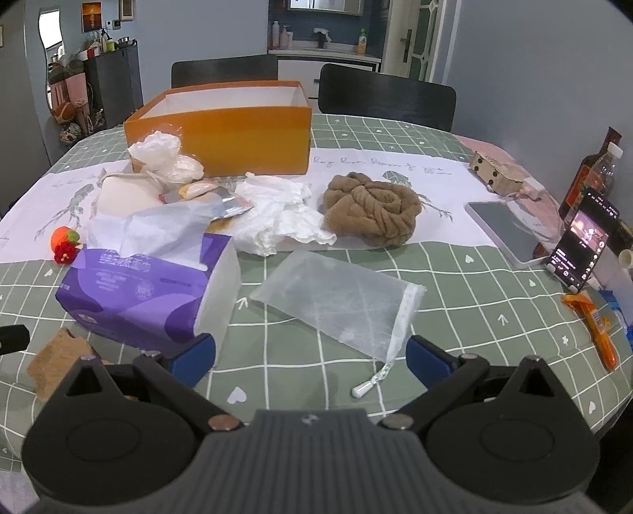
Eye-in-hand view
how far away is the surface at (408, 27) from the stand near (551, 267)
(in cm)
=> 190.0 cm
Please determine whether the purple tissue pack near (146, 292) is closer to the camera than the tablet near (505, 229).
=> yes
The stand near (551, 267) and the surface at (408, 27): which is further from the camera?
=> the surface at (408, 27)
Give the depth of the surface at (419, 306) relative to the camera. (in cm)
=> 29.3 cm
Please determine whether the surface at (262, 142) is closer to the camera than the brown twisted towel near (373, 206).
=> no
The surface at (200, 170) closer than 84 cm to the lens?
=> yes
